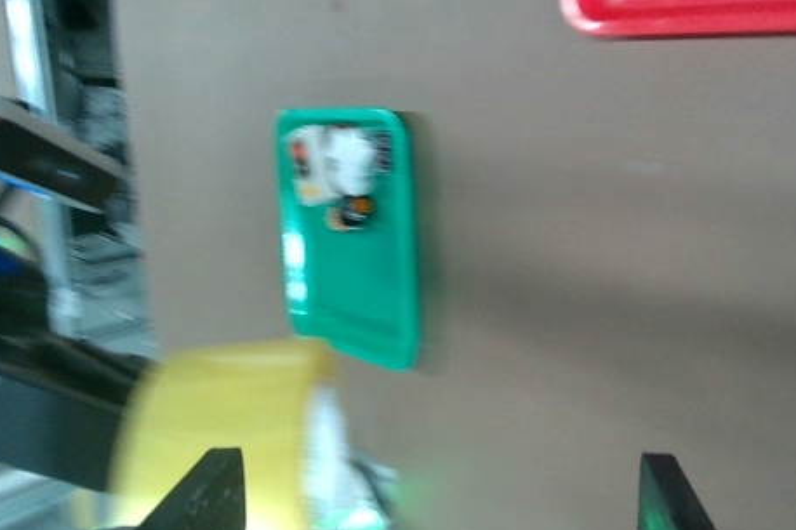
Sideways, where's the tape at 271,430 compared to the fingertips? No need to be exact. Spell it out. Left two inches
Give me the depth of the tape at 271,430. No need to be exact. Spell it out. Eight inches
